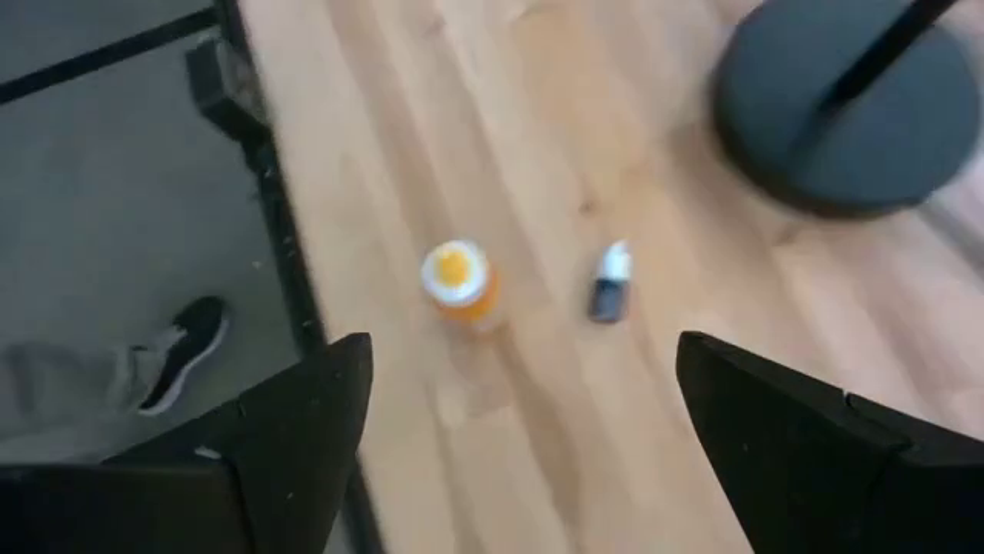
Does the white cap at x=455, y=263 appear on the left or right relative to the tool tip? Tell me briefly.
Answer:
Going by the photo, left.
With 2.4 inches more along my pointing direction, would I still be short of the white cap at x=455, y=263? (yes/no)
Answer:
yes
